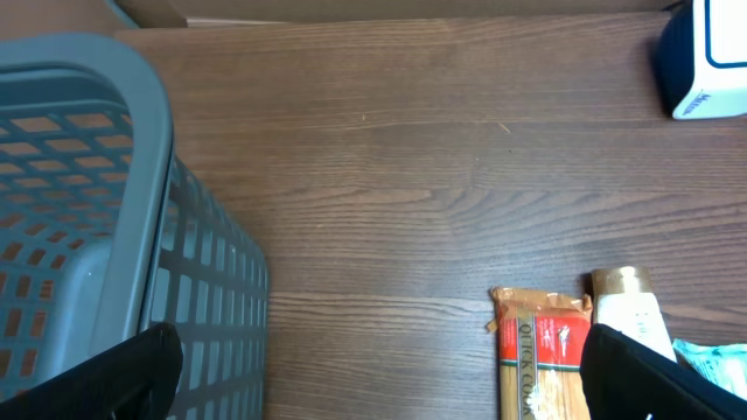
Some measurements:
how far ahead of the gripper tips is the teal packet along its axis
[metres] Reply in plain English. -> 0.170m or so.
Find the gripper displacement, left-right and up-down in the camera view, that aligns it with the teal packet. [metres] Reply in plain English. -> Jog 0.304m to the right and 0.194m down.
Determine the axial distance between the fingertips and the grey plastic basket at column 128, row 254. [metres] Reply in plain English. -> Approximately 0.054m.
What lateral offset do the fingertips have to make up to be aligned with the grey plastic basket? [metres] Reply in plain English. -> About 0.095m to the left.
